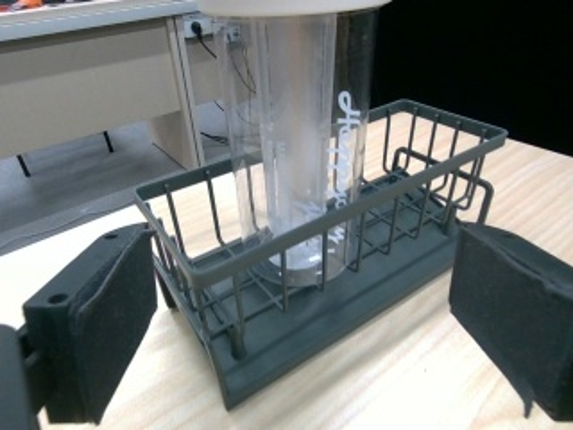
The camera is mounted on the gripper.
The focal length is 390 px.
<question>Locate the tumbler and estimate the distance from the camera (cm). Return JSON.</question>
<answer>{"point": [296, 135], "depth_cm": 18.0}</answer>
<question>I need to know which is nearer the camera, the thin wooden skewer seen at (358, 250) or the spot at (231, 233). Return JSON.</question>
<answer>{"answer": null}</answer>
